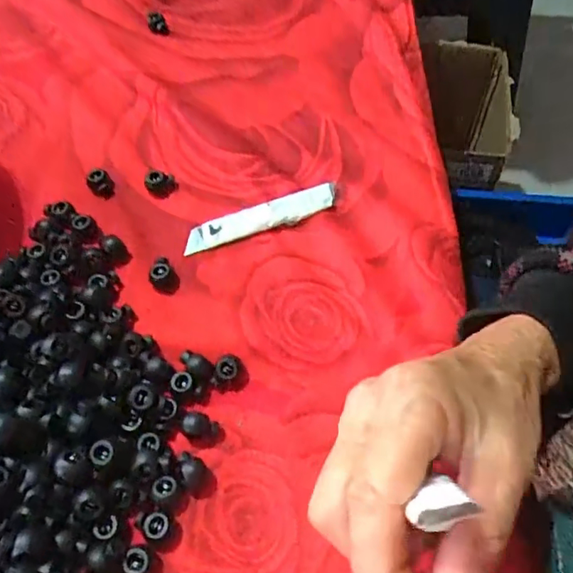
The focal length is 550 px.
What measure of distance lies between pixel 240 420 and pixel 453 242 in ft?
0.563

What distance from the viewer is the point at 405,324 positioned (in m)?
0.312

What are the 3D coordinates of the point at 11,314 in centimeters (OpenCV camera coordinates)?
(-14.9, 1.5, 29.4)

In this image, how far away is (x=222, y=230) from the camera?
1.138 feet

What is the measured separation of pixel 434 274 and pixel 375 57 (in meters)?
0.195

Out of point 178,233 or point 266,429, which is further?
point 178,233

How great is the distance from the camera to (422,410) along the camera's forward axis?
186 mm

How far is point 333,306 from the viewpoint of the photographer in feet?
1.055

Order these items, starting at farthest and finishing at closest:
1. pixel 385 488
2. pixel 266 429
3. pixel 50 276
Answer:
pixel 50 276 → pixel 266 429 → pixel 385 488

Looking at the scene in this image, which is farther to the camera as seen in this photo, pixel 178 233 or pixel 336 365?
pixel 178 233

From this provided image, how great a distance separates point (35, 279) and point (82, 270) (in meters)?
0.027

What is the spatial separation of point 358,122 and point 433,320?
0.553 ft

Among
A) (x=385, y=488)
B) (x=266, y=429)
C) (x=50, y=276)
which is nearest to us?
(x=385, y=488)

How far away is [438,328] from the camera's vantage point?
1.012ft

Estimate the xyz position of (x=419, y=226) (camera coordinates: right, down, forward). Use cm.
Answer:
(8.5, -3.8, 34.6)

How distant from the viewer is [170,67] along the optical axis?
1.421 feet

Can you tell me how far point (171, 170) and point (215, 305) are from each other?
113 millimetres

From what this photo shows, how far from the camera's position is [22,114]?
16.25 inches

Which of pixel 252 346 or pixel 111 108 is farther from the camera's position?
pixel 111 108

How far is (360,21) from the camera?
45.0 centimetres

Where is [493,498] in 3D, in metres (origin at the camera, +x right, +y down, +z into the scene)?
(0.070, 0.072, 0.186)

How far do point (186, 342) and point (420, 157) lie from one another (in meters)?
0.209

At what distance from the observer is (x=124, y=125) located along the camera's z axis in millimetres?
401
